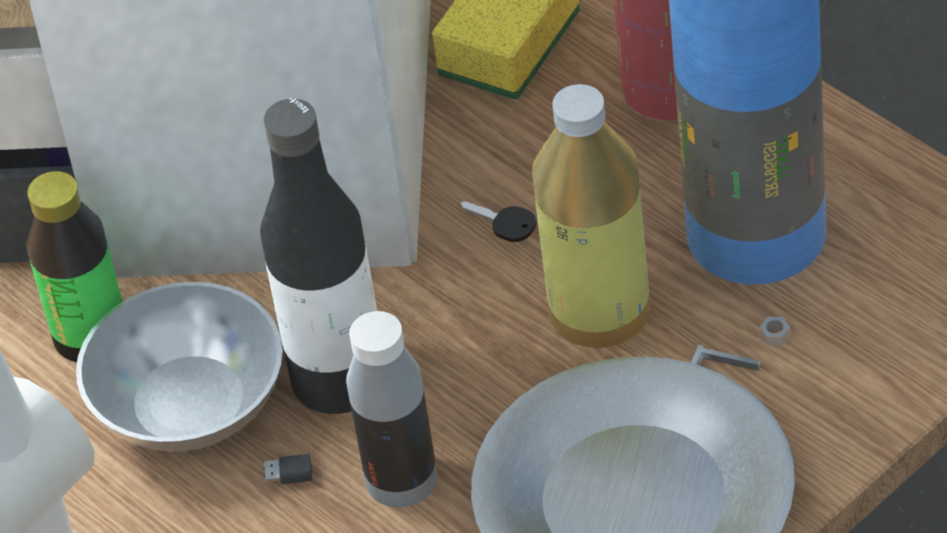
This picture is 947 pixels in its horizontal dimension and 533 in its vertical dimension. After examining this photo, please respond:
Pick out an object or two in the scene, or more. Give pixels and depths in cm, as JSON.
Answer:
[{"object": "hex key", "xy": [723, 358], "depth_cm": 220.2}, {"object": "bowl", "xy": [180, 366], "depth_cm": 224.1}]

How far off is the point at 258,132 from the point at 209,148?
0.114 ft

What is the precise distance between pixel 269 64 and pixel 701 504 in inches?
14.40

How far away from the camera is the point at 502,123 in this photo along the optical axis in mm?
2358

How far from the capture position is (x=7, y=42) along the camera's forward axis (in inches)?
90.10

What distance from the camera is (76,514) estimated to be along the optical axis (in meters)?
2.176

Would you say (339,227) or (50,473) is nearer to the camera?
(50,473)

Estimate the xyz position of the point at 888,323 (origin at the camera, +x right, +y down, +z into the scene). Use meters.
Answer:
(0.255, 0.035, 2.215)

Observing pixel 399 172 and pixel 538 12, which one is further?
pixel 538 12

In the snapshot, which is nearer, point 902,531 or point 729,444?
point 729,444

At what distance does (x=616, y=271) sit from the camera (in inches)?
85.64

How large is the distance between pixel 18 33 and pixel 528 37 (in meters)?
0.331

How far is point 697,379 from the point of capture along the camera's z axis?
217.8cm

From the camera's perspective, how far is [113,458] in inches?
86.69

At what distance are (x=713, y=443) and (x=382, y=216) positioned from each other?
25.9 cm

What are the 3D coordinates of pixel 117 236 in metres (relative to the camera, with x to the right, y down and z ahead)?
(-0.224, -0.019, 2.271)

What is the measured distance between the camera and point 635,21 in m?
2.281

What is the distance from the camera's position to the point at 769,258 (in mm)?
2229
